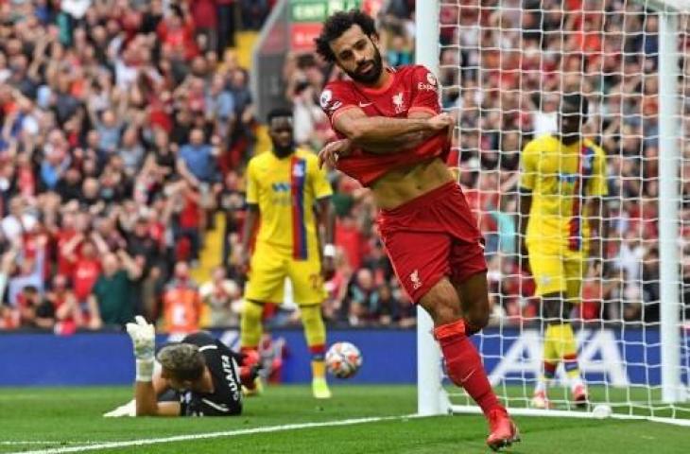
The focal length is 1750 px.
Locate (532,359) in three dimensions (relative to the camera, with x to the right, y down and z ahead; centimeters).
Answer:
(204, 145, 1905)

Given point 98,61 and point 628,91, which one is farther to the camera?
point 98,61

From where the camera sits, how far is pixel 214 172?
25.5 m

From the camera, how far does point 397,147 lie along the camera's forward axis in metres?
9.80

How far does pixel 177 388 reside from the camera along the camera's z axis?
512 inches

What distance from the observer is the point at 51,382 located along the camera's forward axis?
69.1ft

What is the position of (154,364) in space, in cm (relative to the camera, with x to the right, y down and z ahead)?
(-142, 103, 1309)

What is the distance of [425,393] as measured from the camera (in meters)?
12.7

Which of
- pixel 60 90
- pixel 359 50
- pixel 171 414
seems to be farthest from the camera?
pixel 60 90

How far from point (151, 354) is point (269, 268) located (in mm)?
3356

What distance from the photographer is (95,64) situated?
27.0m

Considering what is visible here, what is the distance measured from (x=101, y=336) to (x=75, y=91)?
6.28m

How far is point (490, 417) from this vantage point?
30.9 feet

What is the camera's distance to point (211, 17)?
28172 millimetres

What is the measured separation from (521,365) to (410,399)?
3.54 metres

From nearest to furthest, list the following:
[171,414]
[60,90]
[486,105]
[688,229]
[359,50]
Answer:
1. [359,50]
2. [171,414]
3. [688,229]
4. [486,105]
5. [60,90]

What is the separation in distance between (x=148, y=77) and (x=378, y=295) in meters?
6.13

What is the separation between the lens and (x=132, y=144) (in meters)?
25.7

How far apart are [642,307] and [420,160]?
7644mm

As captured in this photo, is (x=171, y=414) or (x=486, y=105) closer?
(x=171, y=414)

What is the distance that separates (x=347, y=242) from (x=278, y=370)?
313 centimetres

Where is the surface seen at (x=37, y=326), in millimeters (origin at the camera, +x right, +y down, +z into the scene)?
(-3959, 1283, 22516)

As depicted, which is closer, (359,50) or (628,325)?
(359,50)
